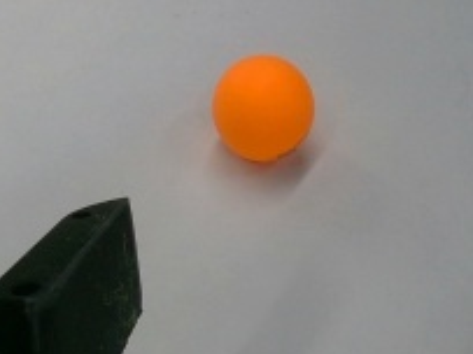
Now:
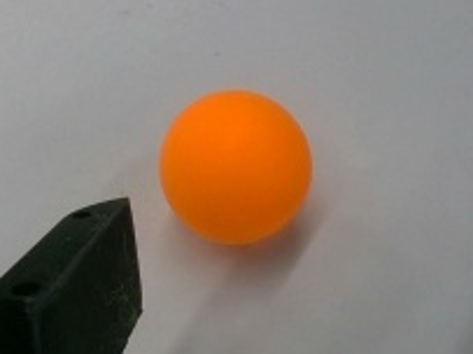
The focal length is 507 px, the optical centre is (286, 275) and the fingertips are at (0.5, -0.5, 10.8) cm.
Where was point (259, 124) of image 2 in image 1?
[282, 76]
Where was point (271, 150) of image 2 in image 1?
[288, 96]
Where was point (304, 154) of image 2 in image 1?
[310, 101]
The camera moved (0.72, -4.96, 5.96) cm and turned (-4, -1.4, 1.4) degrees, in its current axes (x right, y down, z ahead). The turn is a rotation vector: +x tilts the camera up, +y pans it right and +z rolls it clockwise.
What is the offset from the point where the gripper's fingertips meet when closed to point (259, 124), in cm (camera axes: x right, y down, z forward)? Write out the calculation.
Same point in image 1: (282, 76)
Lens distortion: small
With the camera's turn undone = (282, 76) rotated by (4, 1.4, -1.4) degrees = (289, 34)
Shift in y = 34 − 124 = -90 px
Pixels from centre = 34 − 275 = -241 px
Depth = (focal length × move down − pixels from centre × move ahead) ÷ shift = (507 × (-4.96) − (-241) × 5.96) ÷ (-90) = (-2514.72 − (-1436.36)) ÷ (-90) = -1078.36 ÷ (-90) = 12.0 cm
Right of the camera = (x − centre x) × depth ÷ focal length = (259 − 286) × 12.0 ÷ 507 = -0.6 cm
Down from the camera = (y − centre y) × depth ÷ focal length = (124 − 275) × 12.0 ÷ 507 = -3.6 cm
From the fingertips = (right, down, depth) − fingertips = (-0.6, -3.6, 12.0) − (0.5, -0.5, 10.8) = (-1.1, -3.1, 1.2) cm
Between the fingers? no
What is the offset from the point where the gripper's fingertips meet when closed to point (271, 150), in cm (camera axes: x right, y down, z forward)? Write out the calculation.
Same point in image 1: (288, 96)
Lens distortion: small
With the camera's turn undone = (288, 96) rotated by (4, 1.4, -1.4) degrees = (296, 55)
Shift in y = 55 − 150 = -95 px
Pixels from centre = 55 − 275 = -220 px
Depth = (focal length × move down − pixels from centre × move ahead) ÷ shift = (507 × (-4.96) − (-220) × 5.96) ÷ (-95) = (-2514.72 − (-1311.2)) ÷ (-95) = -1203.52 ÷ (-95) = 12.7 cm
Right of the camera = (x − centre x) × depth ÷ focal length = (271 − 286) × 12.7 ÷ 507 = -0.4 cm
Down from the camera = (y − centre y) × depth ÷ focal length = (150 − 275) × 12.7 ÷ 507 = -3.1 cm
From the fingertips = (right, down, depth) − fingertips = (-0.4, -3.1, 12.7) − (0.5, -0.5, 10.8) = (-0.9, -2.6, 1.9) cm
Between the fingers? no
